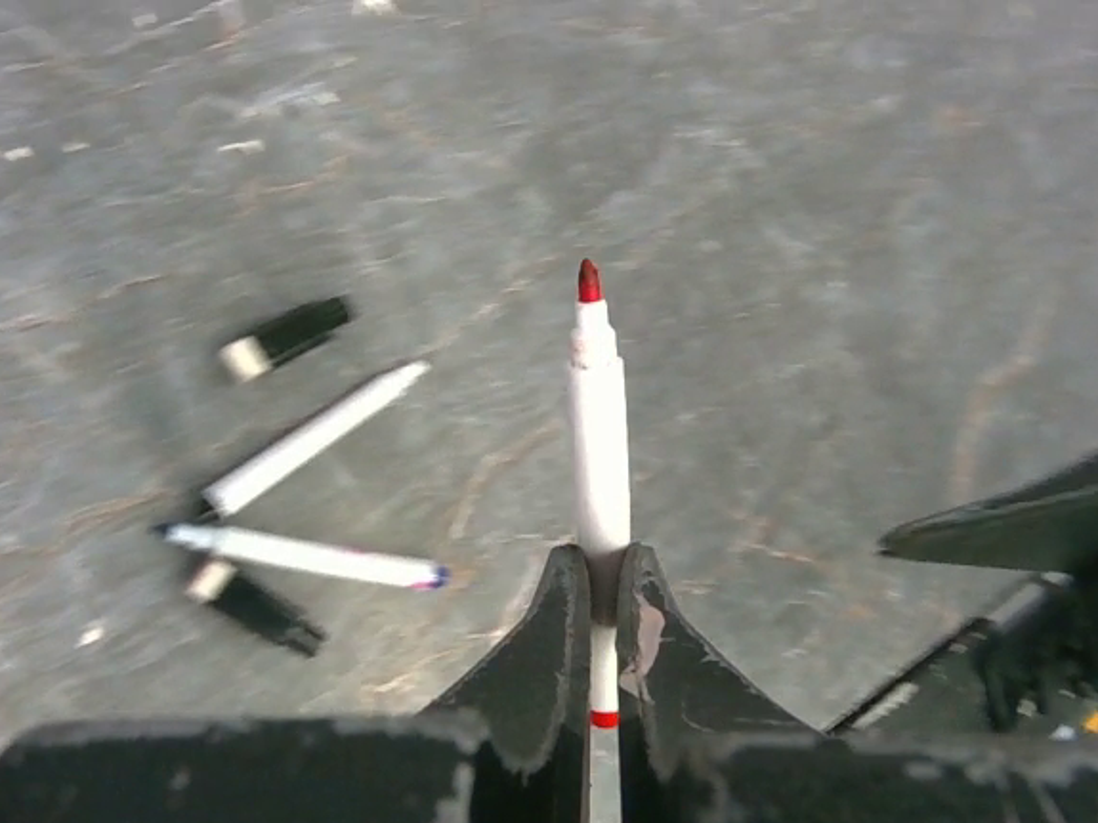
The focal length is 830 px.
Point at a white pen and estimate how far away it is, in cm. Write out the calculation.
Position in the image: (249, 482)
Edges: (211, 506), (427, 364)
Size in the image = √((427 − 211)² + (506 − 364)²) = 258 px
Physical size ≈ 8.0 cm
Depth = focal length × physical size / size in the image = 830 × 8.0 / 258 = 25.7 cm
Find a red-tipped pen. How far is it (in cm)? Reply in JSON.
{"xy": [591, 287], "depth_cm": 12.6}
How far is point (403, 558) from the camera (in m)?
0.273
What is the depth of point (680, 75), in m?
0.354
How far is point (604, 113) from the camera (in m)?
0.330
